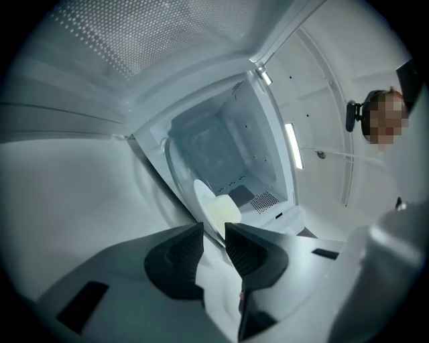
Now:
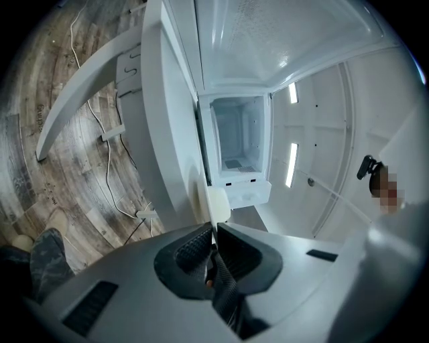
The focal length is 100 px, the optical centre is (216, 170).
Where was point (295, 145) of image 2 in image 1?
[288, 124]
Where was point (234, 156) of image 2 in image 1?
[236, 178]
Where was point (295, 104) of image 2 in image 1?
[271, 85]
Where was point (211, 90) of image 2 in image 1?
[140, 115]
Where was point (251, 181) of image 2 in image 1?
[277, 217]
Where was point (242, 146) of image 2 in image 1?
[243, 161]
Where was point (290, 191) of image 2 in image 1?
[305, 172]
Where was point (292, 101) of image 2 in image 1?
[268, 83]
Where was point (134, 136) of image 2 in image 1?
moved
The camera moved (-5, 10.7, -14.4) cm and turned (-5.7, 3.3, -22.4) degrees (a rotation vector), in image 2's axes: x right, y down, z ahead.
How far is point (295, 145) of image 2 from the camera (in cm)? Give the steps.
In image 1: (288, 124)
Lens distortion: too large to triangulate
Depth by eye ~ 219.1 cm
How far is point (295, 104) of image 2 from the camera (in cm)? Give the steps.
In image 1: (271, 85)
Lens distortion: too large to triangulate
Depth by eye ~ 251.2 cm
